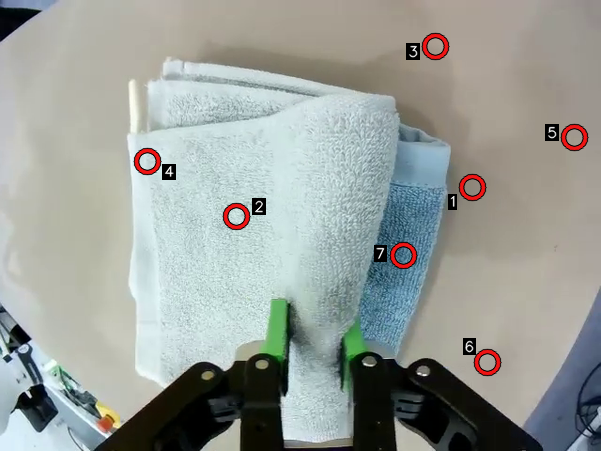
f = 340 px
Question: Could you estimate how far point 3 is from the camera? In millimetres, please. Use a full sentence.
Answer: Point 3 is at a depth of 150 millimeters.

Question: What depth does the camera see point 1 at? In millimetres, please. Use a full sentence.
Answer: Seen from the camera, point 1 lies at a depth of 165 millimeters.

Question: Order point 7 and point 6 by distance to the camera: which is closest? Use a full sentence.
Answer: Comparing point 7 with point 6, the nearer to the camera is point 7.

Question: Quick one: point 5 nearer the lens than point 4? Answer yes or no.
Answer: Yes.

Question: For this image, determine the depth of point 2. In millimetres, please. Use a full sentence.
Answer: The camera depth at point 2 is 175 millimeters.

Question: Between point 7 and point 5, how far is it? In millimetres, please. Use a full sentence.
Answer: The Euclidean distance from point 5 to point 7 measures 116 millimeters.

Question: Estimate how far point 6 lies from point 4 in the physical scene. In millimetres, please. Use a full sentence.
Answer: The estimated distance from point 6 to point 4 is 244 millimeters.

